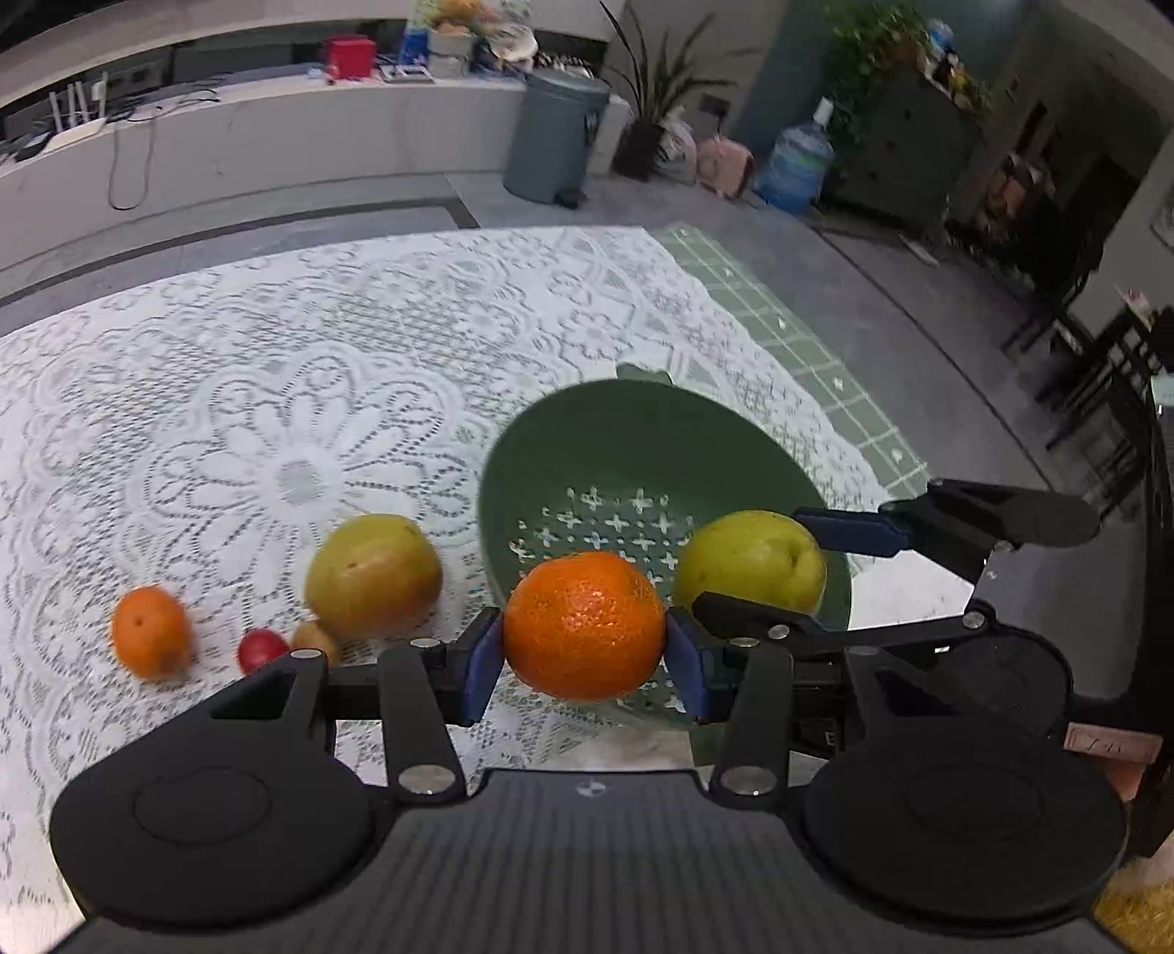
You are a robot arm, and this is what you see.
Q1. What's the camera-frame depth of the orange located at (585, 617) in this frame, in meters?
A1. 0.130m.

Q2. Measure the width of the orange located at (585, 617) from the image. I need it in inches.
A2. 1.6in.

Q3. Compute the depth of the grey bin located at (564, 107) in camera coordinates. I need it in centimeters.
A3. 125.6cm.

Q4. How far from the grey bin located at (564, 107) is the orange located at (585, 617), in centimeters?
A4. 157.4cm.

